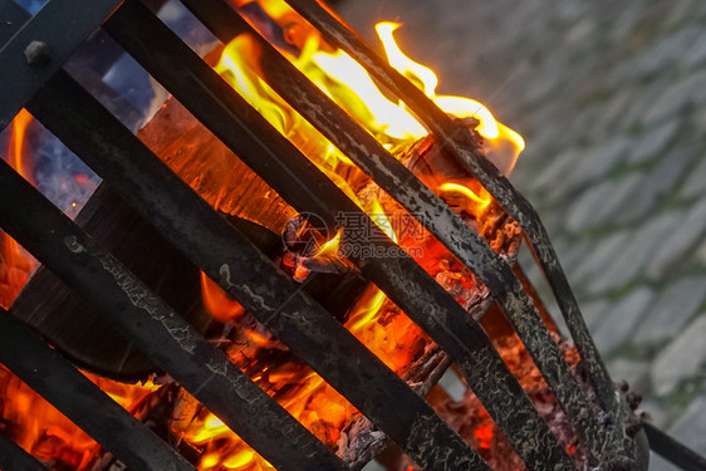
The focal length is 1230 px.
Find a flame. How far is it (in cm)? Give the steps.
Pixel: (467, 194)
Edges: (441, 184), (489, 202)
Span in pixels = √((489 - 441)² + (202 - 184)²) = 51 px
Actual span ≈ 4.2 cm
Distance from the camera = focal length × actual span / span in pixels = 1230 × 4.2 / 51 = 101.3 cm
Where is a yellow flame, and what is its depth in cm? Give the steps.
Pixel: (449, 101)
Edges: (376, 30), (518, 153)
Span in pixels = √((518 - 376)² + (153 - 30)²) = 188 px
Actual span ≈ 16.0 cm
Distance from the camera = focal length × actual span / span in pixels = 1230 × 16.0 / 188 = 104.7 cm
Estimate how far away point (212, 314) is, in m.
0.938
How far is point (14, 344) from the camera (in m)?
0.865
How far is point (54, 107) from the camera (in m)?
0.852
